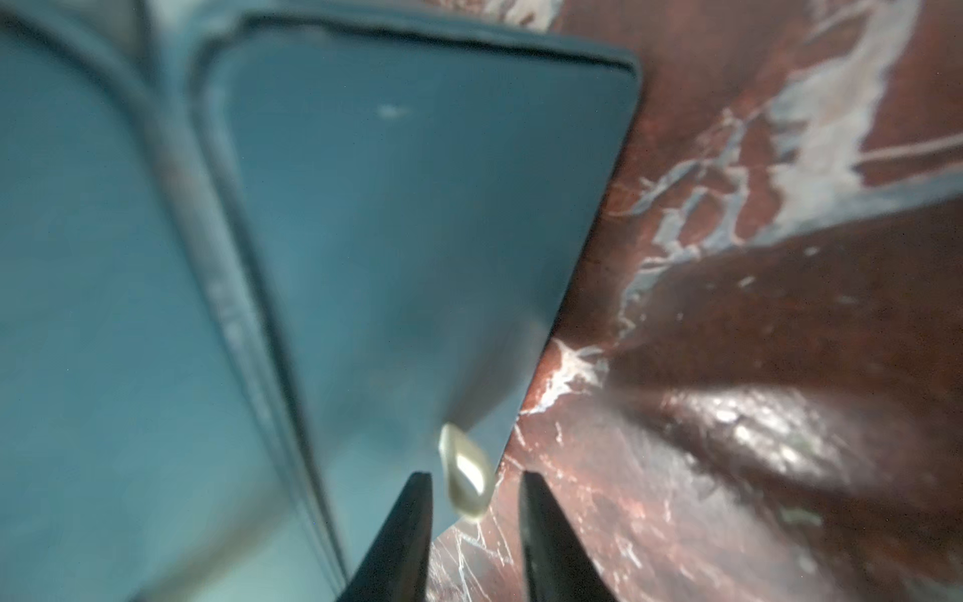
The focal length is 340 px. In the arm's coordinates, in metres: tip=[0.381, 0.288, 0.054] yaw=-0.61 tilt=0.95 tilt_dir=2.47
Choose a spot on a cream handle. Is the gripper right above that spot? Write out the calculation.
Cream handle: pixel (464, 469)
Spot straight below the gripper: (475, 489)
Gap right in the image: about -0.003 m
Gap up in the image: about 0.006 m
Image right, in the arm's axes = (cos(yaw), sin(yaw)) = (cos(-0.61), sin(-0.61)) = (0.820, -0.573)
Image up, in the arm's axes = (-sin(yaw), cos(yaw)) = (0.573, 0.820)
Move = gap right * image right + gap up * image up = -0.003 * (0.820, -0.573) + 0.006 * (0.573, 0.820) = (0.001, 0.007) m
Target = tip + move = (0.381, 0.288) + (0.001, 0.007) = (0.382, 0.295) m
Distance to move = sqrt(0.001^2 + 0.007^2) = 0.007 m
Lined up (within 0.02 m)? 0.007 < 0.02, so yes
